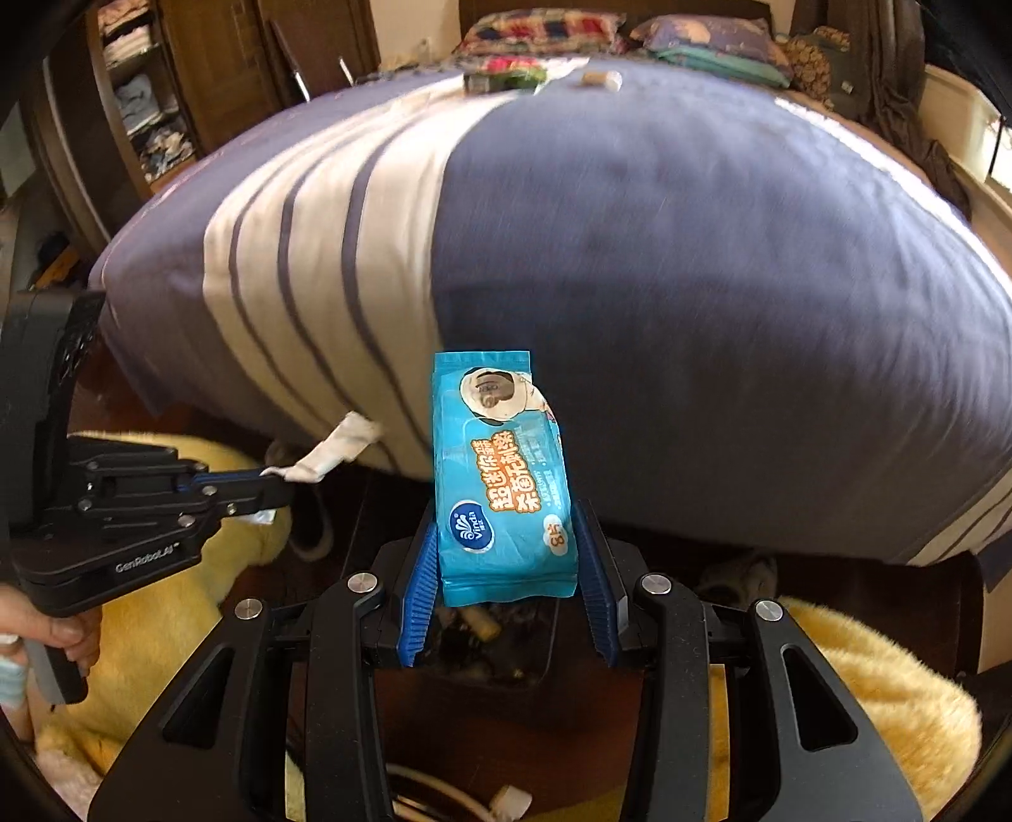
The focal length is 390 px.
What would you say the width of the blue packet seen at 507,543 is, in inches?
In reality, the blue packet seen at 507,543 is 1.6 in wide.
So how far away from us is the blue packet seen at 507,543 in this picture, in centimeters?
From the lens, the blue packet seen at 507,543 is about 10.5 cm away.
